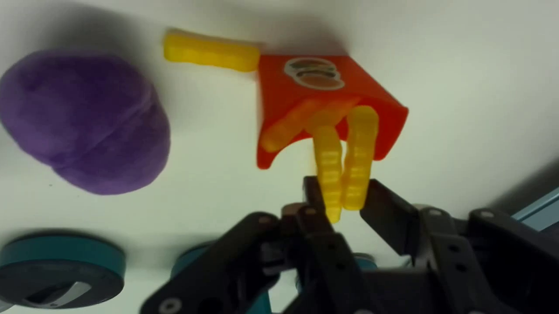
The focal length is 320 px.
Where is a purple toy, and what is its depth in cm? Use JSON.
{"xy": [84, 118], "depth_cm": 14.3}
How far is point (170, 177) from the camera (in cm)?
26.6
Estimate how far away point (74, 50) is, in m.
0.146
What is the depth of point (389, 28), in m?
0.200
